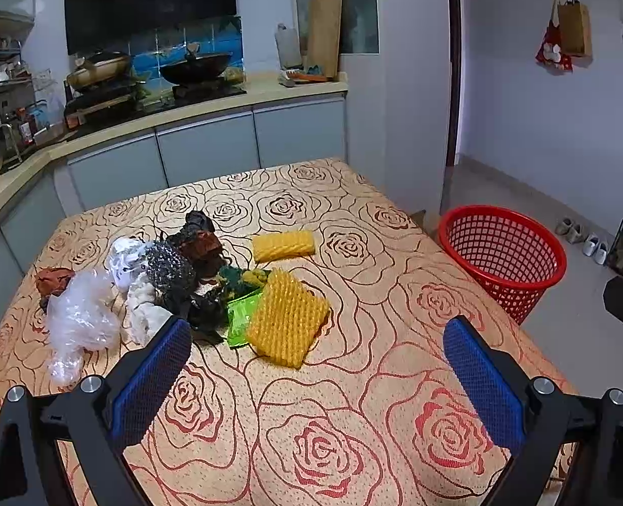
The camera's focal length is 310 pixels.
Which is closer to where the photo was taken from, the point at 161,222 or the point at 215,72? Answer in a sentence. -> The point at 161,222 is nearer.
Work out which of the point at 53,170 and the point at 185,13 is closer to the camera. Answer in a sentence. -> The point at 53,170 is closest.
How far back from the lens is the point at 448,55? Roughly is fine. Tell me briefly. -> Approximately 0.91 meters.
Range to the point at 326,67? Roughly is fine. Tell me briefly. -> 1.10 meters or so.
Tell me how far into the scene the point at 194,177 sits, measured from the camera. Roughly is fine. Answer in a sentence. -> That's 1.08 meters.
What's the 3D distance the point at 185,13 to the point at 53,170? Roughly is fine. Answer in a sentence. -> It comes to 0.92 meters.
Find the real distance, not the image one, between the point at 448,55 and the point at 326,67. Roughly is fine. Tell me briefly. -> approx 0.49 meters
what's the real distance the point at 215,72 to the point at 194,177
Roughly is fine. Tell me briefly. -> 0.48 meters
